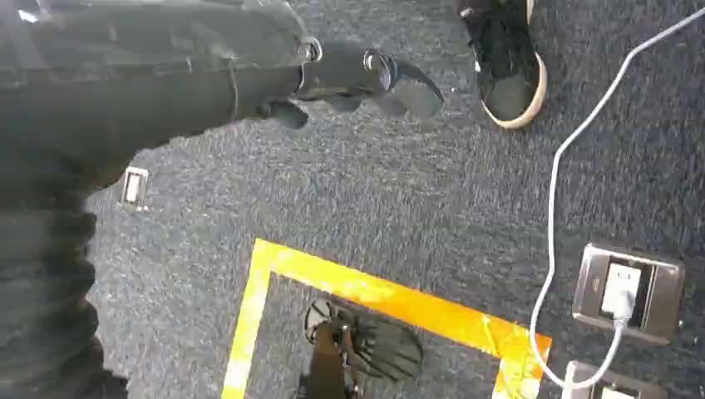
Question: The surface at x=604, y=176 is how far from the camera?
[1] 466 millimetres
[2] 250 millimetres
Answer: [1] 466 millimetres

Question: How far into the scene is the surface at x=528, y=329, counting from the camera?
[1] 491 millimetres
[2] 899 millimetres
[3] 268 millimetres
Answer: [1] 491 millimetres

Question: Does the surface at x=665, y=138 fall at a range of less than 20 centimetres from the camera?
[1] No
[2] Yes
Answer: [1] No

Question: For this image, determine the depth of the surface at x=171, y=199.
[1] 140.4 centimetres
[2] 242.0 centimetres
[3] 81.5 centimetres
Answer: [3] 81.5 centimetres

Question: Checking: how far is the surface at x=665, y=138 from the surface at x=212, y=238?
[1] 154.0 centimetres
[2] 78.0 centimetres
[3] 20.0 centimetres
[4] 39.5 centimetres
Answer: [2] 78.0 centimetres

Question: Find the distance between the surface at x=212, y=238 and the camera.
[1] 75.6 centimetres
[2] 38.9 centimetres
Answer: [1] 75.6 centimetres

